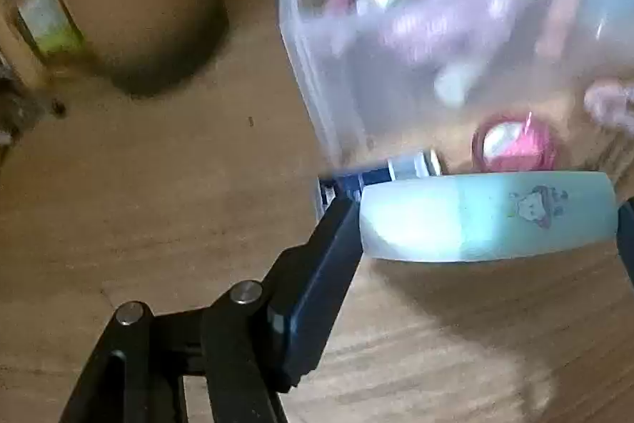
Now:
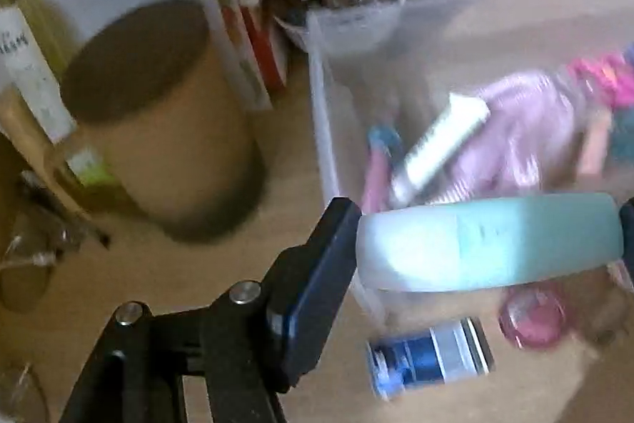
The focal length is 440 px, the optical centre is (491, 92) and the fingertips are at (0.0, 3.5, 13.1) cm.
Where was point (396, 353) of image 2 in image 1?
[348, 188]
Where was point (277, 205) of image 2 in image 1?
[235, 53]
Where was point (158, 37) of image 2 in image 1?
out of view
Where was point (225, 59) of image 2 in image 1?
out of view
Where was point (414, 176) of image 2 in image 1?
out of view
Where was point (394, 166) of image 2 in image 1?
out of view
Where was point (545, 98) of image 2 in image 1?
out of view
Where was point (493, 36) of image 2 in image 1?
out of view
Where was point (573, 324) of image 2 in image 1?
[552, 161]
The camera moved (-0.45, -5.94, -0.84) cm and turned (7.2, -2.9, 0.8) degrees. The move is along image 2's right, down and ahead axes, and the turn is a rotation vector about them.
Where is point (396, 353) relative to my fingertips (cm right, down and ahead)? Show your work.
Match in image 1: (348, 188)
Lens distortion: too large to triangulate
Depth: about 17.2 cm
Right of the camera: about -4.4 cm
Down from the camera: about 11.9 cm
From the fingertips = (right, down, depth) - fingertips = (-4.4, 11.9, 17.2) - (0.0, 3.5, 13.1) = (-4.4, 8.4, 4.1) cm
Between the fingers? no
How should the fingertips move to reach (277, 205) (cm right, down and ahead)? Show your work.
Match in image 1: (235, 53)
Lens distortion: too large to triangulate
Depth: about 23.4 cm
Right of the camera: about -12.8 cm
Down from the camera: about 6.7 cm
From the fingertips = (right, down, depth) - fingertips = (-12.8, 6.7, 23.4) - (0.0, 3.5, 13.1) = (-12.8, 3.2, 10.3) cm
Between the fingers? no
